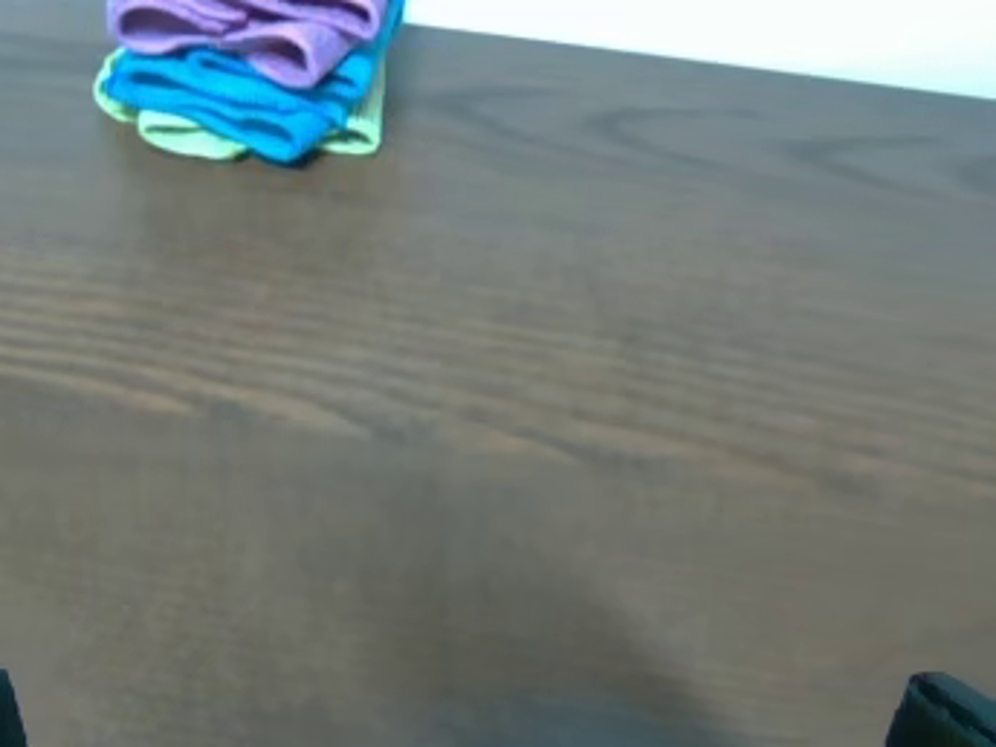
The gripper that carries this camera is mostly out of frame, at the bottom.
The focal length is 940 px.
Report fingertip-to-green cloth located at (172, 134) range. Use a full sentence. -> The Euclidean distance from the gripper fingertips to the green cloth located at (172, 134) is 405 mm.
